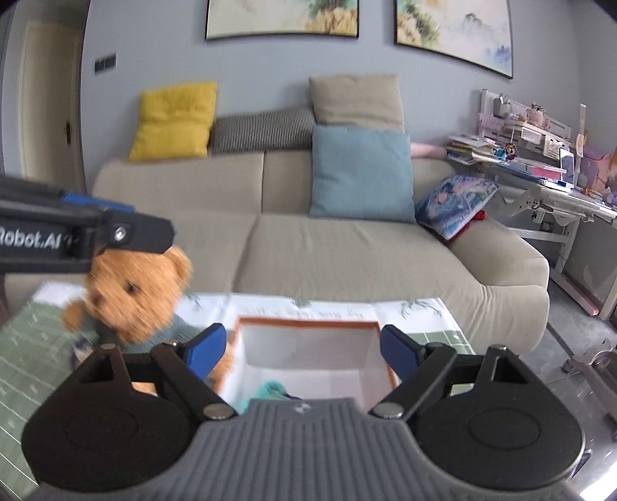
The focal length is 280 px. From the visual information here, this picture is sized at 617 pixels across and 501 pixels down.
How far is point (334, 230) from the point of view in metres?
0.988

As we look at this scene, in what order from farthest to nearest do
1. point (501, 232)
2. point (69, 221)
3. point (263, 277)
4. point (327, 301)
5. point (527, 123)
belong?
1. point (527, 123)
2. point (501, 232)
3. point (263, 277)
4. point (327, 301)
5. point (69, 221)

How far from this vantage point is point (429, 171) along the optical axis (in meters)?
1.228

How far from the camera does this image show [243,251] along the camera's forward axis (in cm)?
88.3

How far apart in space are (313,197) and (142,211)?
82.2 cm

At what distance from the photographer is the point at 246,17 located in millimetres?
1030

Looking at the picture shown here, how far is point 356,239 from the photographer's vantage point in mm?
930

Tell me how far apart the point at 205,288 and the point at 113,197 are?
38.18 inches

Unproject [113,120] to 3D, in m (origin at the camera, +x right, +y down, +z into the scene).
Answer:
(-1.090, -0.806, 1.254)

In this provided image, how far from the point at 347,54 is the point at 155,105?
98.8cm

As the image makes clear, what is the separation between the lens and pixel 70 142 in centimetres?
207.6

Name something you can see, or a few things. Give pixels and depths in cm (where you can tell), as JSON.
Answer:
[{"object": "low table", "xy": [23, 347]}, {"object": "beige sofa", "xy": [347, 251], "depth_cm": 85.6}, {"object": "brown teddy bear", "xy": [133, 299], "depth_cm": 22.2}]

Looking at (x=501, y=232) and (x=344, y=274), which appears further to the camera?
(x=501, y=232)

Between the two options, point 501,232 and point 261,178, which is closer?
point 501,232

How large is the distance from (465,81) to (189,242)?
1.580 metres

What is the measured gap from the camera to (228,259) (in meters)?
0.826

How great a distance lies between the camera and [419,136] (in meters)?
1.328

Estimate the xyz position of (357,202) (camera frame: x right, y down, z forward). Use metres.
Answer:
(0.206, -0.223, 1.087)
